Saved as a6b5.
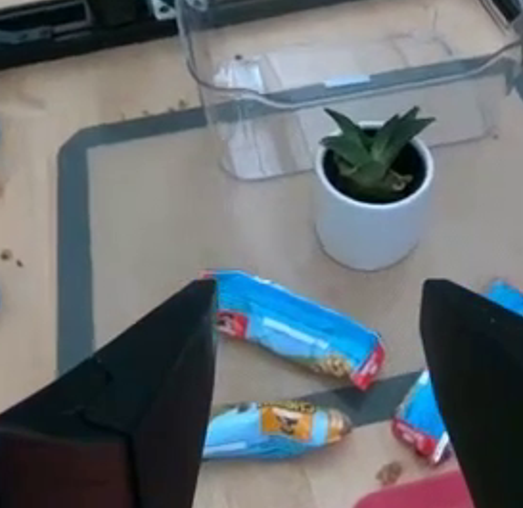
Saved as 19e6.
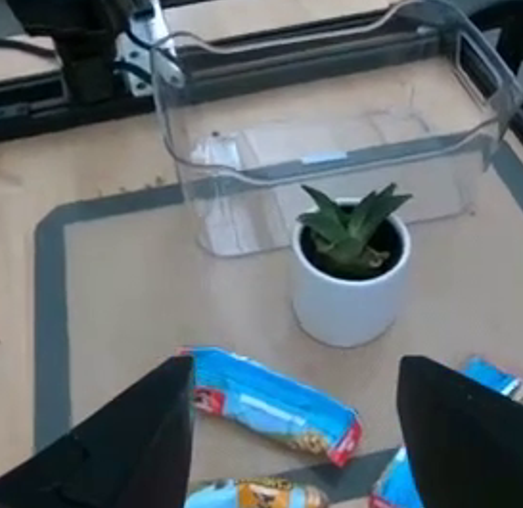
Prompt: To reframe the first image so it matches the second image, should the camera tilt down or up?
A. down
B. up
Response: B.

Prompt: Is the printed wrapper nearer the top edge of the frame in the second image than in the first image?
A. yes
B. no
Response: B.

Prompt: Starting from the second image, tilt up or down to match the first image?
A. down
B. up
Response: A.

